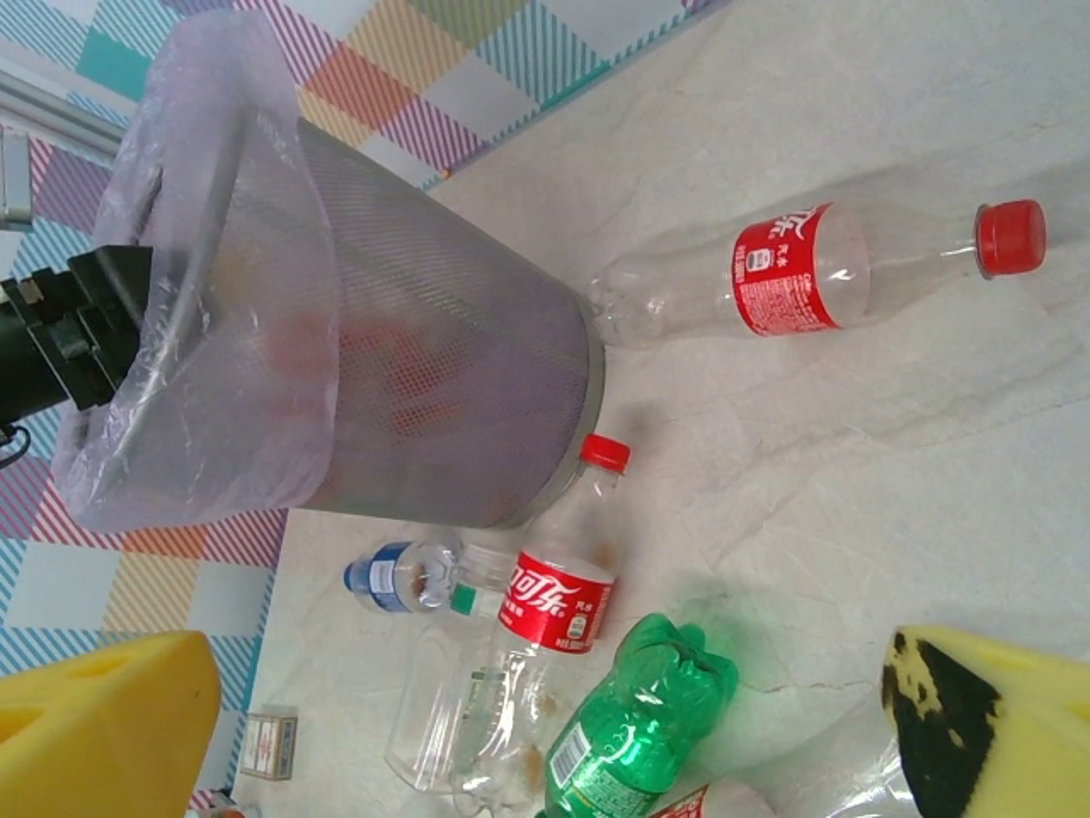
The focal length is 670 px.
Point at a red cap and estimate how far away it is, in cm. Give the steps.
Position in the image: (1012, 237)
Endpoints: (1008, 203), (1015, 272)
Apparent size = √((1015 − 1008)² + (272 − 203)²) = 69 px
Physical size ≈ 2.9 cm
Depth = focal length × physical size / apparent size = 670 × 2.9 / 69 = 28.2 cm
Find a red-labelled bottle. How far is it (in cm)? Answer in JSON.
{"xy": [835, 264], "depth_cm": 31.7}
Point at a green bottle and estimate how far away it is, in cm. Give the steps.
Position in the image: (634, 731)
Endpoints: (587, 701), (681, 764)
Apparent size = √((681 − 587)² + (764 − 701)²) = 113 px
Physical size ≈ 5.5 cm
Depth = focal length × physical size / apparent size = 670 × 5.5 / 113 = 32.6 cm
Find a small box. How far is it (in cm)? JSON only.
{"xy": [269, 733], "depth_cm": 68.3}
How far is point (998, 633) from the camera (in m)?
0.275
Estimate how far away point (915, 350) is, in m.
0.329
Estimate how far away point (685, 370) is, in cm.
43.3
